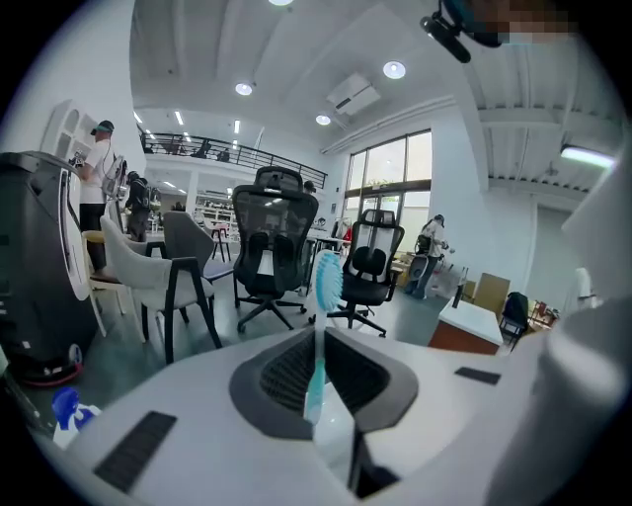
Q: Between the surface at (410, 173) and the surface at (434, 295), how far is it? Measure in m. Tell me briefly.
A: My estimate is 3.30 m.
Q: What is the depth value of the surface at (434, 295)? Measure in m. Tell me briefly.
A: It's 2.49 m away.
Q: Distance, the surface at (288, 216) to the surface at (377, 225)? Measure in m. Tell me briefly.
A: About 0.90 m, straight-line.
